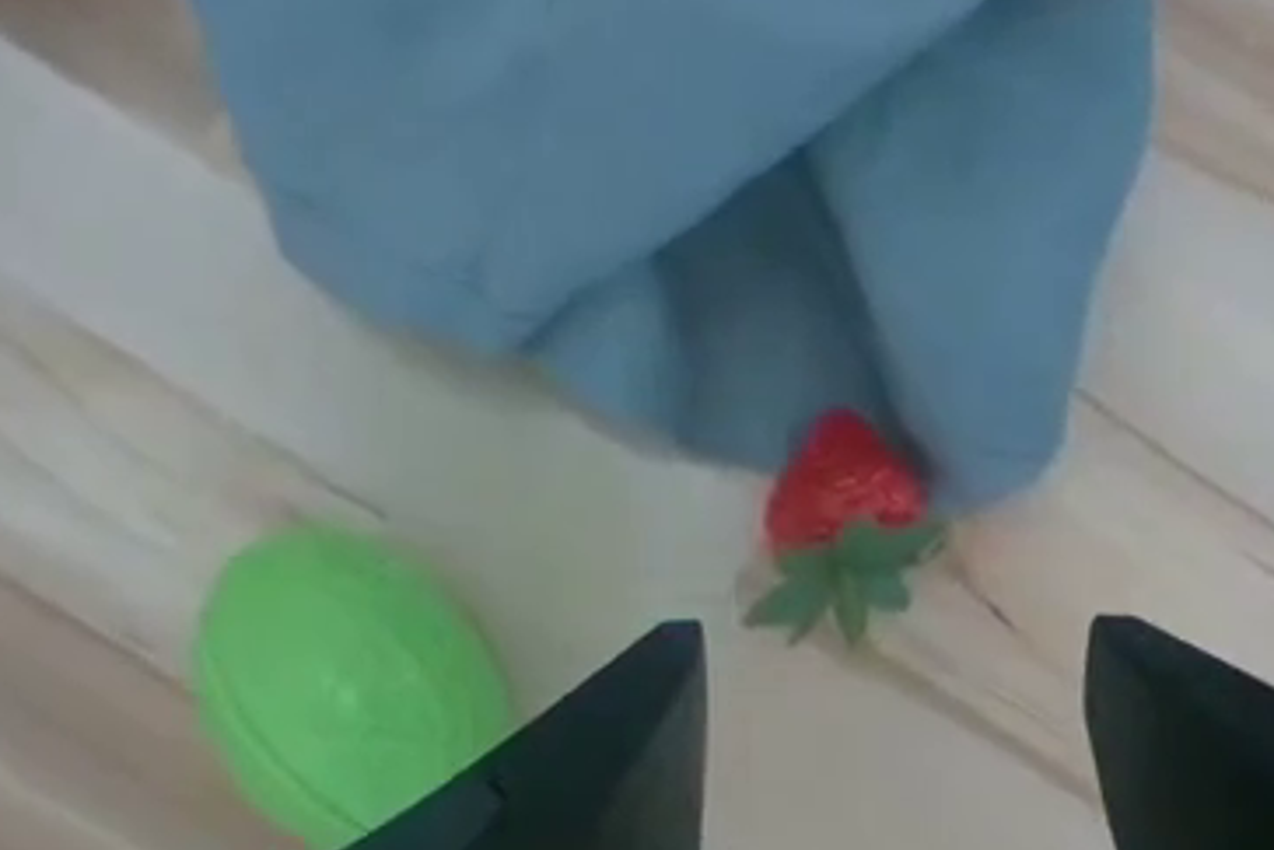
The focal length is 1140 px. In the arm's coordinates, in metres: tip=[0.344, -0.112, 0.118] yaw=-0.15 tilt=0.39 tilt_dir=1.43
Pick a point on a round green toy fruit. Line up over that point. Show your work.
Round green toy fruit: at (355, 708)
Spot straight below the gripper: (848, 581)
Offset right in the picture: about -0.087 m
Offset up in the picture: about -0.020 m
Picture right, in the arm's axes = (cos(yaw), sin(yaw)) = (cos(-0.15), sin(-0.15)) = (0.989, -0.149)
Picture up, in the arm's axes = (-sin(yaw), cos(yaw)) = (0.149, 0.989)
Move = offset right * picture right + offset up * picture up = -0.087 * (0.989, -0.149) + (-0.020) * (0.149, 0.989) = (-0.089, -0.007) m
Target = tip + move = (0.344, -0.112) + (-0.089, -0.007) = (0.255, -0.119) m
Length of the move = sqrt((-0.089)^2 + (-0.007)^2) = 0.089 m
Already lined up (within 0.02 m)? 0.089 >= 0.02, so no
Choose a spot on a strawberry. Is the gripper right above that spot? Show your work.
Strawberry: at (852, 529)
Spot straight below the gripper: (848, 581)
Offset right in the picture: about 0.000 m
Offset up in the picture: about 0.010 m
Picture right, in the arm's axes = (cos(yaw), sin(yaw)) = (cos(-0.15), sin(-0.15)) = (0.989, -0.149)
Picture up, in the arm's axes = (-sin(yaw), cos(yaw)) = (0.149, 0.989)
Move = offset right * picture right + offset up * picture up = 0.000 * (0.989, -0.149) + 0.010 * (0.149, 0.989) = (0.001, 0.010) m
Target = tip + move = (0.344, -0.112) + (0.001, 0.010) = (0.345, -0.102) m
Length of the move = sqrt(0.001^2 + 0.010^2) = 0.010 m
Lined up (within 0.02 m)? 0.010 < 0.02, so yes
